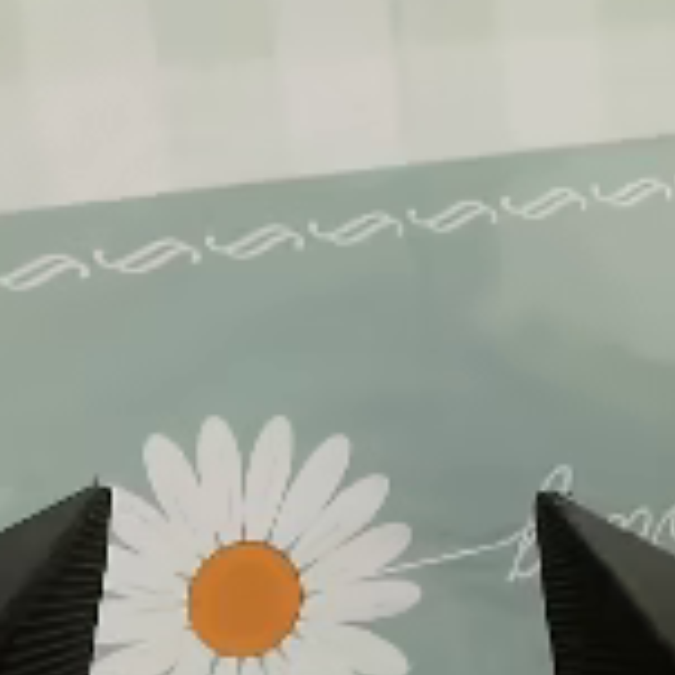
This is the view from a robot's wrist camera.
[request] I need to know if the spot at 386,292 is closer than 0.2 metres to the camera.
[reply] no
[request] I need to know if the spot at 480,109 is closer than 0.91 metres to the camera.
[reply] yes
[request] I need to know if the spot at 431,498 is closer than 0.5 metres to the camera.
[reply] yes
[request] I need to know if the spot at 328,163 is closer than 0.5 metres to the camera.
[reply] yes
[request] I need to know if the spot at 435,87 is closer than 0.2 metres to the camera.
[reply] no
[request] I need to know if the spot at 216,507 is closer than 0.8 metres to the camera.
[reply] yes
